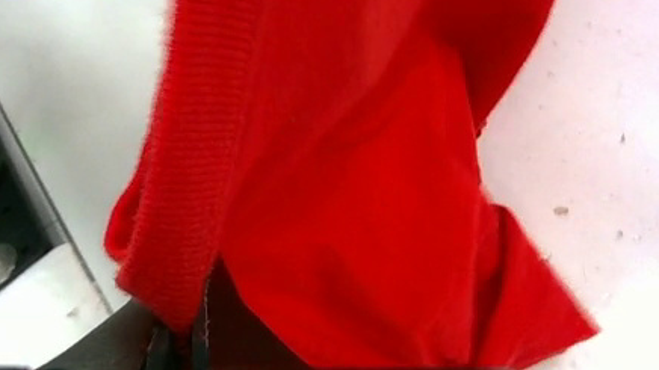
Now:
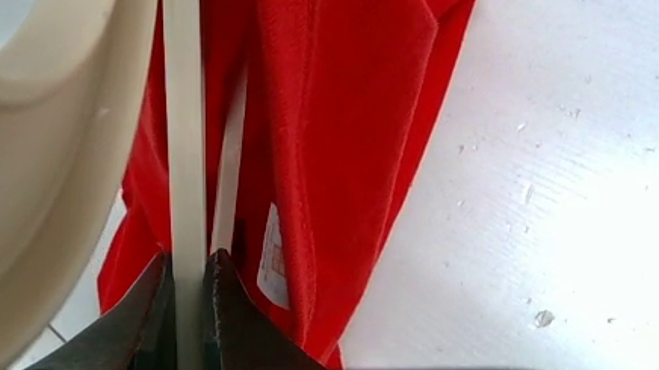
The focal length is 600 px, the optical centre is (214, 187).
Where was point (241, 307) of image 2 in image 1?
on the gripper
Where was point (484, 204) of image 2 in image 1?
[636, 306]
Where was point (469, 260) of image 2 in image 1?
[603, 367]
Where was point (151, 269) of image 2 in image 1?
on the gripper
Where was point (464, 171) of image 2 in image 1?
[618, 262]
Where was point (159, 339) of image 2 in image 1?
on the gripper
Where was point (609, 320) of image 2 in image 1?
out of view
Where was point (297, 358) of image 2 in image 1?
on the gripper
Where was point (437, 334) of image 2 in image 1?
out of view
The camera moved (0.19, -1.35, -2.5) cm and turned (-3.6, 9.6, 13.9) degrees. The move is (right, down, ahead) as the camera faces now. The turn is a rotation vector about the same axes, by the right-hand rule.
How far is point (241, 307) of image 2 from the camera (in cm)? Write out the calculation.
Same point in image 1: it moves with the camera, so can't triangulate
Depth ≈ 10.6 cm
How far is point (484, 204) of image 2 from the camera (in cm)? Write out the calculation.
Same point in image 1: (636, 306)
Lens distortion: too large to triangulate
Depth ≈ 29.6 cm
